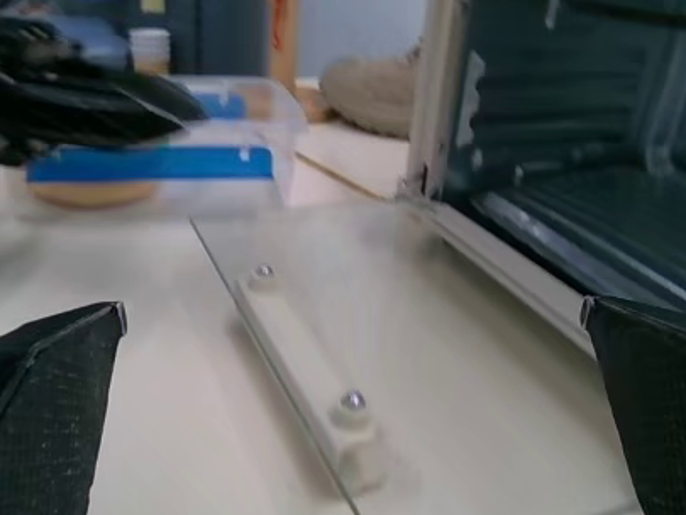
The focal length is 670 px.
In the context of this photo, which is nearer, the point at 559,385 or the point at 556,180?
the point at 559,385

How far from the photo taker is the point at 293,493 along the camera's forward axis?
23.7 cm

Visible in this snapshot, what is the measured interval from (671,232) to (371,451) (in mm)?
251

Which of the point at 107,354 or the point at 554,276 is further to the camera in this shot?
the point at 554,276

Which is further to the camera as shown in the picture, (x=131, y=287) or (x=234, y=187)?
(x=234, y=187)

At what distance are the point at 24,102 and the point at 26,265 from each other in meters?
0.117

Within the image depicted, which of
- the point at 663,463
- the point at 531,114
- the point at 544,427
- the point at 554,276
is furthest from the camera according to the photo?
the point at 531,114

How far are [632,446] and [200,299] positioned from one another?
289mm

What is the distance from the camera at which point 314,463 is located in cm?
25.2

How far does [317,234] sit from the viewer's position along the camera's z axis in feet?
1.430

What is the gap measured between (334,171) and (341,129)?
0.128 metres

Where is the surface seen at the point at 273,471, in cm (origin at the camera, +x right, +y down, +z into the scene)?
(-2.6, 8.0, 24.7)

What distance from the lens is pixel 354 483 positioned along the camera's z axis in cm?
23.8

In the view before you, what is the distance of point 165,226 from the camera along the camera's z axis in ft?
1.438

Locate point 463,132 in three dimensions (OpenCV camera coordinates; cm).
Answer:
(7.2, -7.5, 40.8)

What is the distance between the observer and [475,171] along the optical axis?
42.1 centimetres

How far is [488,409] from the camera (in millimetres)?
285

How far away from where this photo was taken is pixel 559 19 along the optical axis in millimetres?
404

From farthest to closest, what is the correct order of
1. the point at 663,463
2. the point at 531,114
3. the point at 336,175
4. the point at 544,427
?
the point at 336,175, the point at 531,114, the point at 544,427, the point at 663,463

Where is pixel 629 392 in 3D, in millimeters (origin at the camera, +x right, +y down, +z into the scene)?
(38, 18, 90)

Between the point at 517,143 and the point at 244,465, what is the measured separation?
275 mm

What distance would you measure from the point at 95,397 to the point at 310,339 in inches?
7.74

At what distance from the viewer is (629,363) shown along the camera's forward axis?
3.54 inches
